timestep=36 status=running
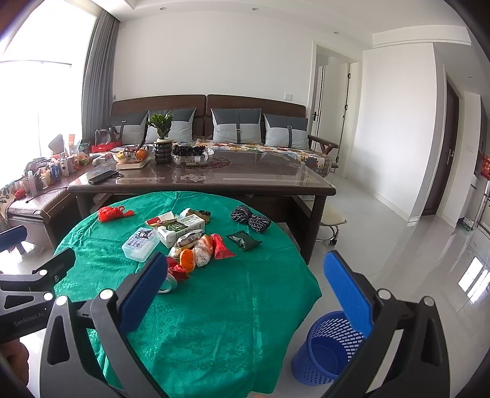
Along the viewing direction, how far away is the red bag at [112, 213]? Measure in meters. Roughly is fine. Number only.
0.49
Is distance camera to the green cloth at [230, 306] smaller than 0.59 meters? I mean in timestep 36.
Yes.
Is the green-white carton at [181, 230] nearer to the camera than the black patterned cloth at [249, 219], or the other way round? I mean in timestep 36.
green-white carton
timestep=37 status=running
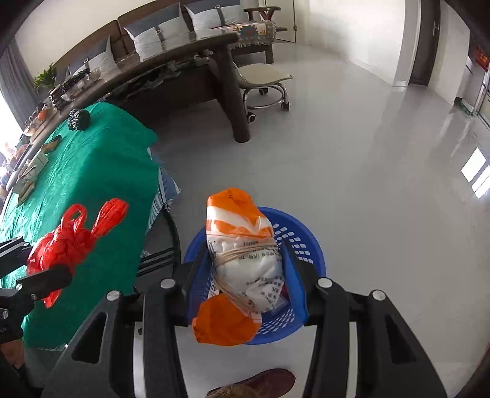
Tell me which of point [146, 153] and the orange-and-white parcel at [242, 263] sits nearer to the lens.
orange-and-white parcel at [242, 263]
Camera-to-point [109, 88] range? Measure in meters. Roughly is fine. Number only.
0.41
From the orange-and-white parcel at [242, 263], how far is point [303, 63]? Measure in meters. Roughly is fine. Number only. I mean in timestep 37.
1.99
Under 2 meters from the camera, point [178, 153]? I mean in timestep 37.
Yes.
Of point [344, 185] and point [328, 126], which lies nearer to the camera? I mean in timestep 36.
point [344, 185]
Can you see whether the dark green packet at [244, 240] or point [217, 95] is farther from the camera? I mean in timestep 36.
point [217, 95]
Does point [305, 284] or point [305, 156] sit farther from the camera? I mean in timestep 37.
point [305, 156]
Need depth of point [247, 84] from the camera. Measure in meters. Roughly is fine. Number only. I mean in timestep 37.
0.71
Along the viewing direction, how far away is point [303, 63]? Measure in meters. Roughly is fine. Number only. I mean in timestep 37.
1.39
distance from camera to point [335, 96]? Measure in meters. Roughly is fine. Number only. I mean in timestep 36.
2.69
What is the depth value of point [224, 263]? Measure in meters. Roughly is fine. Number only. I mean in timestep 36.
0.41
